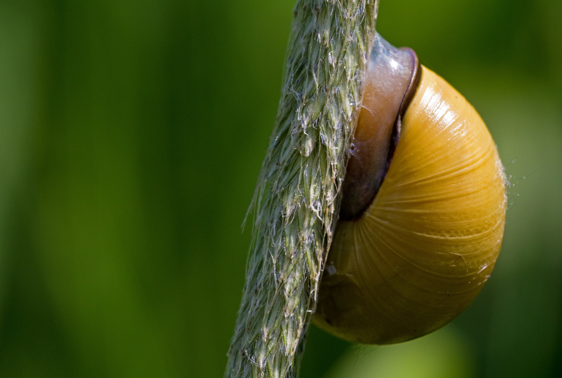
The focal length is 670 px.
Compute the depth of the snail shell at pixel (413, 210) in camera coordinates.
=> Approx. 46 mm
